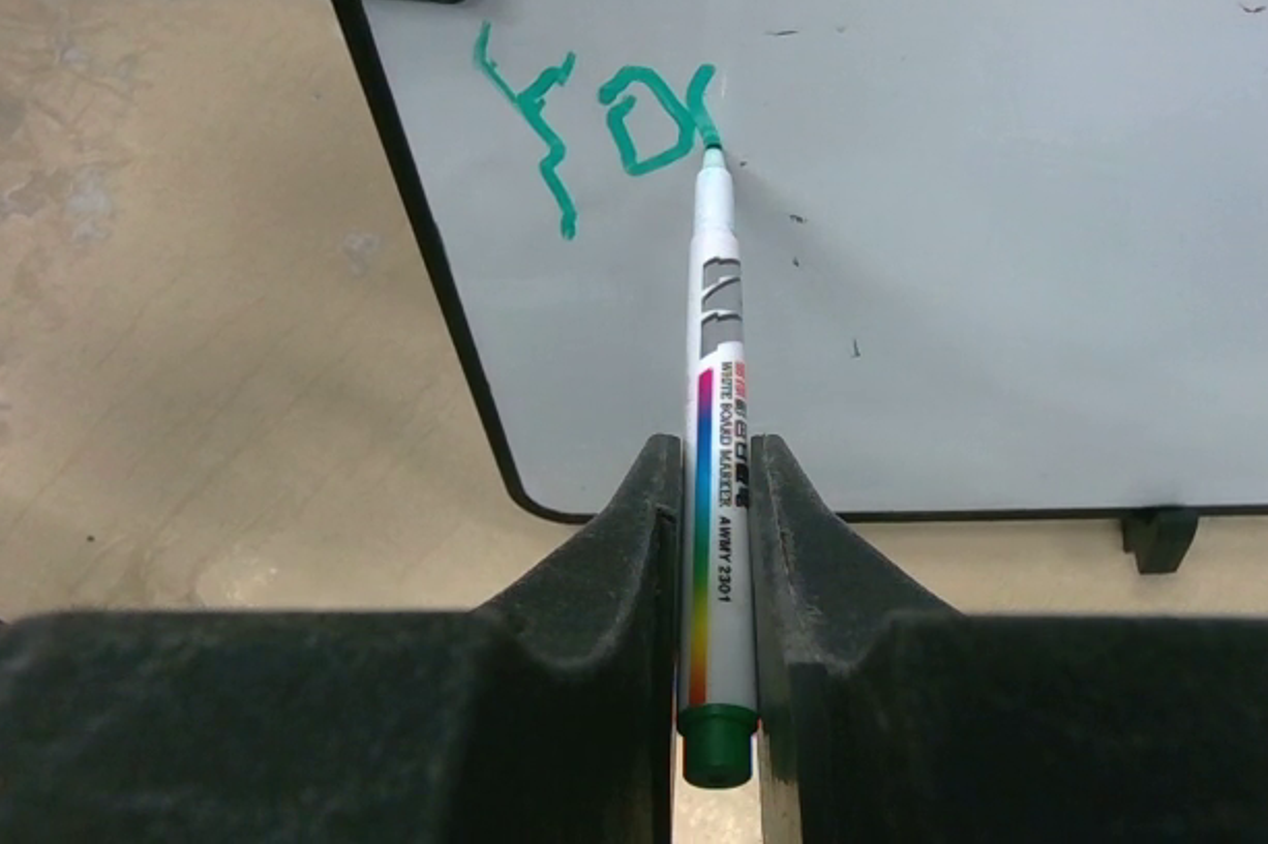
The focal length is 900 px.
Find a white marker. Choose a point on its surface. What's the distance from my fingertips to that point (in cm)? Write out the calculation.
Where the fingertips would meet: at (718, 454), depth: about 15.0 cm
White marker: at (716, 350), depth: about 15.4 cm
Ahead = object depth - fingertip depth = 15.4 - 15.0 = 0.4 cm
Right of the fingertips: about 0.0 cm
Down from the fingertips: about -1.7 cm
Distance = sqrt(ahead^2 + right^2 + down^2) = sqrt(0.4^2 + 0.0^2 + (-1.7)^2) = 1.7 cm
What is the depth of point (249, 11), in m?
0.357
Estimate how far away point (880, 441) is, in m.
0.276
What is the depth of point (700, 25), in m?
0.178
